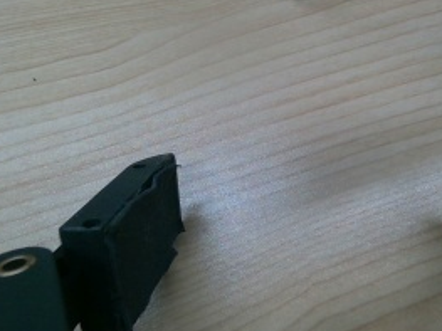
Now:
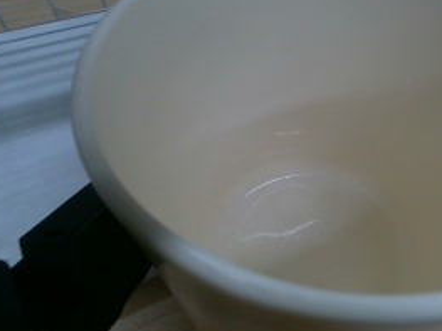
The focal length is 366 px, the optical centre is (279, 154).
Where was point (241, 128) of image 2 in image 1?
out of view
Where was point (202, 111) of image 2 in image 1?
out of view
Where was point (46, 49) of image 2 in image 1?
out of view
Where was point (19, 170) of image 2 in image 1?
out of view
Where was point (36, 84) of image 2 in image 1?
out of view
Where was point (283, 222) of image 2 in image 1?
out of view
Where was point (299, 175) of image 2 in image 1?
out of view
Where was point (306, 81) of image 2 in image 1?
out of view
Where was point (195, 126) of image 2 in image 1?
out of view
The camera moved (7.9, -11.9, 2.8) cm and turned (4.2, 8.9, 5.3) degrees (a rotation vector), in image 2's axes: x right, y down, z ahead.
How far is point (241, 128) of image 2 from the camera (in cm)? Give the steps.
Same point in image 1: out of view, so can't triangulate
Depth ≈ 11.8 cm
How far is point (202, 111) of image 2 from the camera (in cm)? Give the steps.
Same point in image 1: out of view, so can't triangulate
Depth ≈ 10.2 cm
